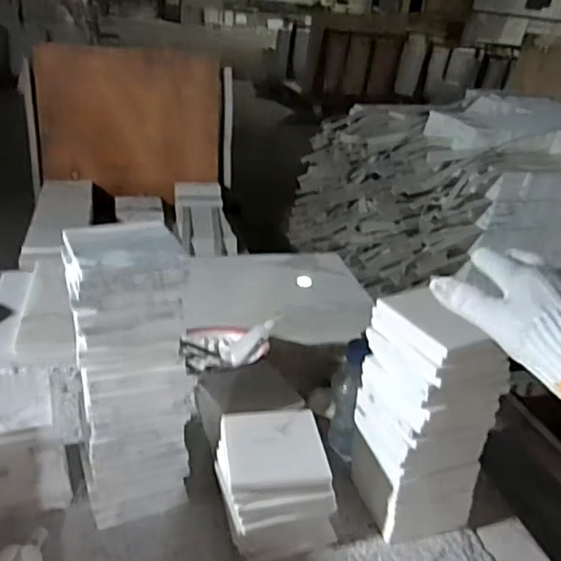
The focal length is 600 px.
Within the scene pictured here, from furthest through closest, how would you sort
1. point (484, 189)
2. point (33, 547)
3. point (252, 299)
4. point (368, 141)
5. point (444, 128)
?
point (368, 141) > point (444, 128) > point (484, 189) > point (252, 299) > point (33, 547)

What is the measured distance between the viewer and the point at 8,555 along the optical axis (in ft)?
1.895

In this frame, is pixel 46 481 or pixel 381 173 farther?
pixel 381 173

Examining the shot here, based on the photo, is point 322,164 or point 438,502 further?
point 322,164

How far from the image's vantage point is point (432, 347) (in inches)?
21.17

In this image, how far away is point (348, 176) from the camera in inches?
109.97

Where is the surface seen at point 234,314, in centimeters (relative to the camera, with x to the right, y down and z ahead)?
(-7.7, 5.7, 100.6)

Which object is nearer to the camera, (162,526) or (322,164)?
(162,526)

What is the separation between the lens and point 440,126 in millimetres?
2421

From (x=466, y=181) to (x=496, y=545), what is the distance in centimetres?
168.9

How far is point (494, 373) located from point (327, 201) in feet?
7.759

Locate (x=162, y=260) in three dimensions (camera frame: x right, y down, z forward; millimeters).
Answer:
(-110, -18, 553)

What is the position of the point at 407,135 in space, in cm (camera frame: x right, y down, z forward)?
(53.6, -61.2, 252.0)

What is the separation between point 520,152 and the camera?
2.355 metres

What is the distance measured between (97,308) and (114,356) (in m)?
0.069

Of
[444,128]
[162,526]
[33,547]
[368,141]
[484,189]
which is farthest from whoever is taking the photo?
[368,141]

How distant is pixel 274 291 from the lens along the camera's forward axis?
40.17 inches

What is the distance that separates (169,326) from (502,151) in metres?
2.079

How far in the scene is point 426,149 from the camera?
2428 mm

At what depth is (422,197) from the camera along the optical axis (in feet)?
7.501

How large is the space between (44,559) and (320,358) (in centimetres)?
47.3

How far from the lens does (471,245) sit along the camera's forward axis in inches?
87.20

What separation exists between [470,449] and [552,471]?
153mm
